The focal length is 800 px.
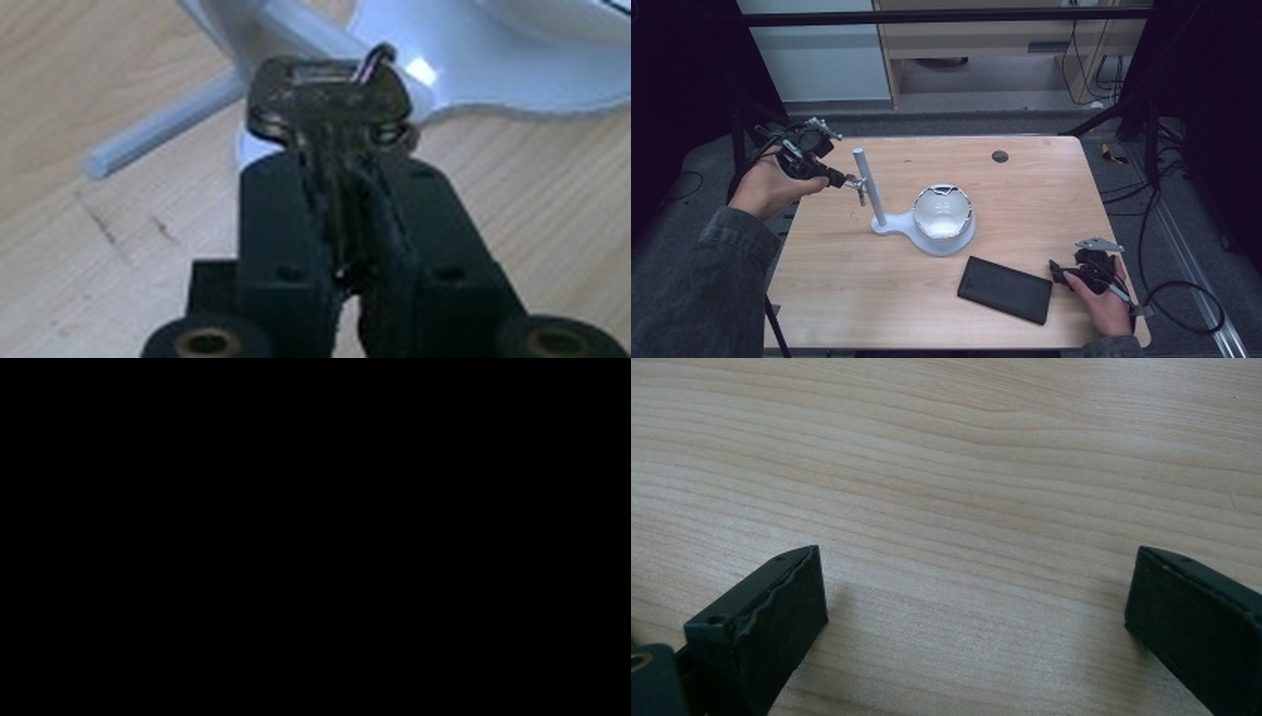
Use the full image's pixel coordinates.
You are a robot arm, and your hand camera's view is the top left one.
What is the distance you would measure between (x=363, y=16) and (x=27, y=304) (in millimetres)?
194

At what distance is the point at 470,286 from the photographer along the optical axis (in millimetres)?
79

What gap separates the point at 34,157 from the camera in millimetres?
357

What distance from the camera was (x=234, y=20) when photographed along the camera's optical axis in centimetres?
16.4

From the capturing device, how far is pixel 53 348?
0.343 metres

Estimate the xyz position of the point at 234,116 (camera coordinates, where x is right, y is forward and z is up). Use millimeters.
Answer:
(-37, 356, 28)

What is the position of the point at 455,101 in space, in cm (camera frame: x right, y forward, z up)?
(5.8, 34.2, 3.3)

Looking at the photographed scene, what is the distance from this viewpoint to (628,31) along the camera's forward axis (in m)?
0.284

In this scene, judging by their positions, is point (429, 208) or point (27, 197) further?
point (27, 197)

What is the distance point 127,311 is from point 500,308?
0.287 meters

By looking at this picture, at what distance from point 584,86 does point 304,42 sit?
0.227 meters

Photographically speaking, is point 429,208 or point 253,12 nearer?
point 429,208

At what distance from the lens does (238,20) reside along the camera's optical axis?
164 mm

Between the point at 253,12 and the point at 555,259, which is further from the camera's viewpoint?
the point at 555,259

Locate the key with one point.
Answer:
[322, 105]

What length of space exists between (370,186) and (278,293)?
30 millimetres

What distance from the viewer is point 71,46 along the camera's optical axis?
0.365 meters

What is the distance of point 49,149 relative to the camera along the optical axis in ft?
1.171

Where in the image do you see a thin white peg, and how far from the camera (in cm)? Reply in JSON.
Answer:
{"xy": [164, 127], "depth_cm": 19.7}

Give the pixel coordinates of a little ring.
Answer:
(377,64)
